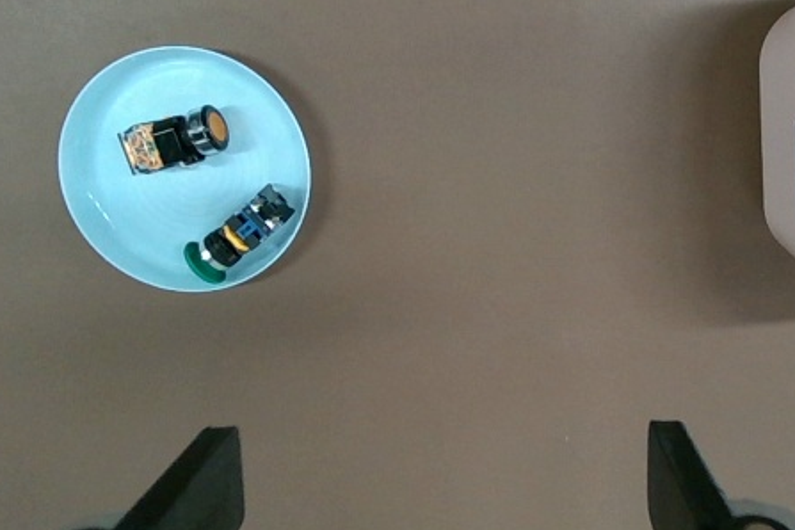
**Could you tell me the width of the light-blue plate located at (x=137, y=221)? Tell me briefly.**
The physical width of the light-blue plate located at (x=137, y=221) comes out to 7 in.

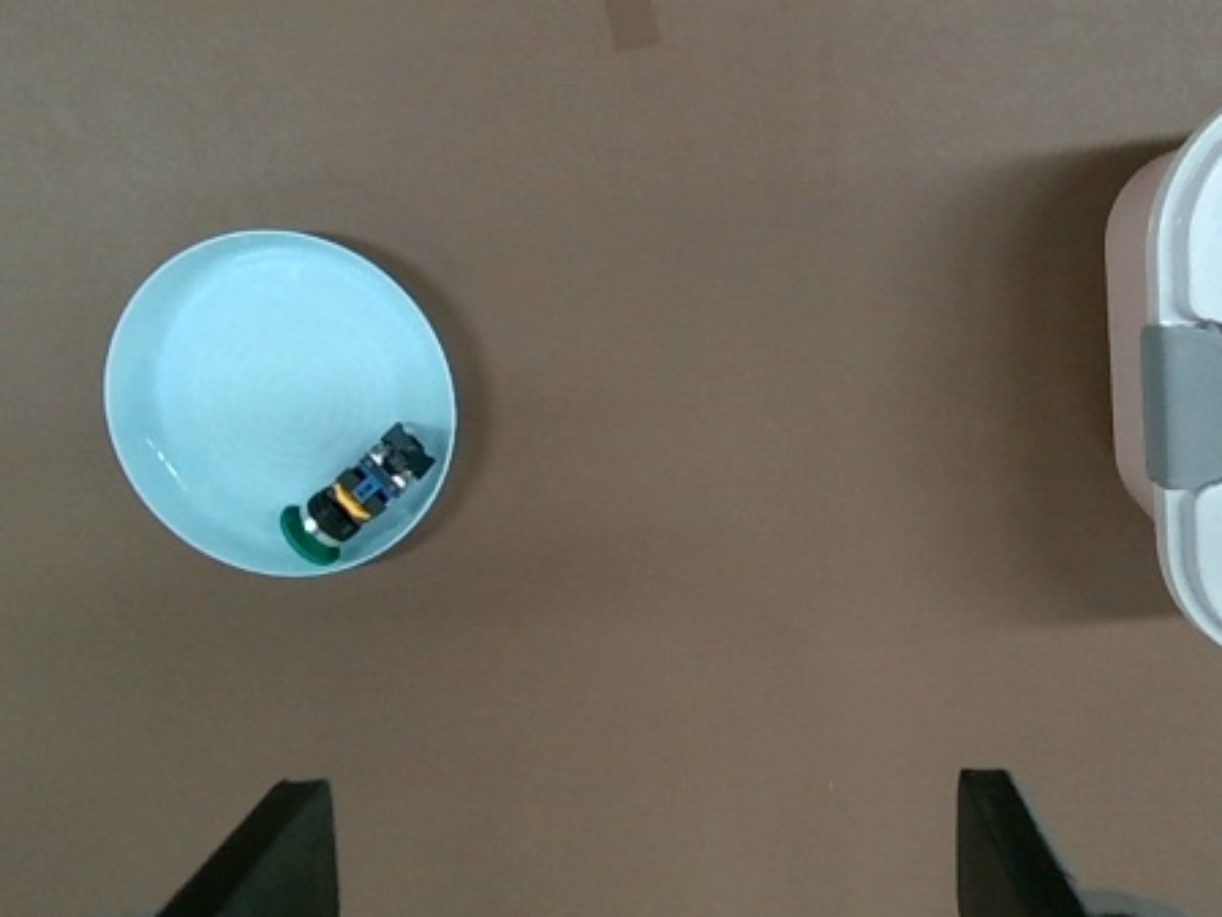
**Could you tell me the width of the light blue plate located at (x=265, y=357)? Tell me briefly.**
The physical width of the light blue plate located at (x=265, y=357) comes out to 7 in.

